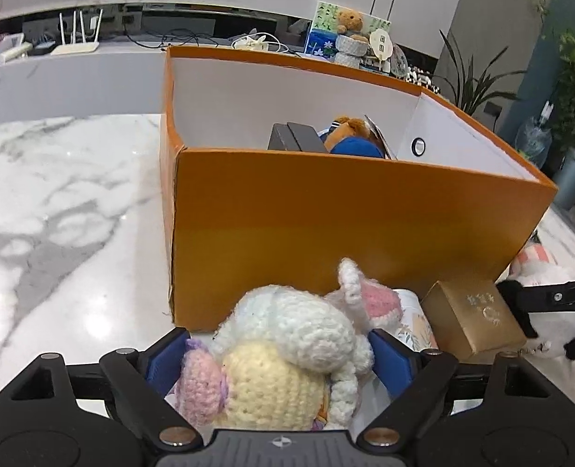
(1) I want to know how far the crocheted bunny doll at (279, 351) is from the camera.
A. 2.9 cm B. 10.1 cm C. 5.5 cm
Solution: B
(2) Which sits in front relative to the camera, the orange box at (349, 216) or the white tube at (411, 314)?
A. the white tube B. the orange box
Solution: B
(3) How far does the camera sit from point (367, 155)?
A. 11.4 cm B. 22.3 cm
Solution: B
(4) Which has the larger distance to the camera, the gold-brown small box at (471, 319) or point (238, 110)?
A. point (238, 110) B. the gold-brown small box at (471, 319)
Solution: A
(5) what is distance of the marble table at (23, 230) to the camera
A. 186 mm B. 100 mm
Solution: A
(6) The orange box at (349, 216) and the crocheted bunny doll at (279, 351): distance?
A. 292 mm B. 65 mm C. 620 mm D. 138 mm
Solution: B
